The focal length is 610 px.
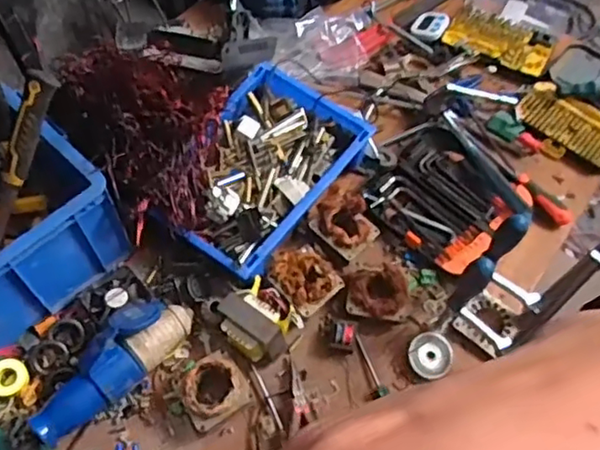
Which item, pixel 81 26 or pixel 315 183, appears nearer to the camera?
pixel 315 183

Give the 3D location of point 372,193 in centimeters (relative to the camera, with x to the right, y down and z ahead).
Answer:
(11.3, -4.9, 95.9)

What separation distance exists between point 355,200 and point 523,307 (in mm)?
280

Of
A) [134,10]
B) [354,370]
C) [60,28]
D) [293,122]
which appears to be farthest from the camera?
[134,10]

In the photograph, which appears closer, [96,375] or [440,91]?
[96,375]

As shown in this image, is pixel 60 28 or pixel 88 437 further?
pixel 60 28

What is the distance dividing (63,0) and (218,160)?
0.837m

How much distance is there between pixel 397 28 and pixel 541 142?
344 millimetres

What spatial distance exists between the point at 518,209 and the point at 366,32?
438 mm

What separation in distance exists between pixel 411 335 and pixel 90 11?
113.3cm

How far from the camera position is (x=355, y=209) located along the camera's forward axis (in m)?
0.903

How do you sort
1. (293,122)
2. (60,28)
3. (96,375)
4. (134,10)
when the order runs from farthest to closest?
1. (134,10)
2. (60,28)
3. (293,122)
4. (96,375)

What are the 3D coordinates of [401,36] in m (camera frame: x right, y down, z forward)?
(0.189, -0.353, 1.149)

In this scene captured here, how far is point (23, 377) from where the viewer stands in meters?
0.798

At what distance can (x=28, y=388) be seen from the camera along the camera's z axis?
797 mm

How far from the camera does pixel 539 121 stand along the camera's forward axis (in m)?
1.052

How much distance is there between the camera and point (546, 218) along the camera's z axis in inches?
37.58

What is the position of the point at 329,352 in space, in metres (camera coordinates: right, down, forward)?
(0.041, 0.176, 0.848)

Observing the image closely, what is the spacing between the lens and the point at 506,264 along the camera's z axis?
0.959 meters

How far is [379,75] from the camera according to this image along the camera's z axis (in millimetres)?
1087

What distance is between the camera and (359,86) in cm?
107.2

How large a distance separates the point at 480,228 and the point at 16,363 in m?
0.676

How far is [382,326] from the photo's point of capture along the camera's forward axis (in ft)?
2.856
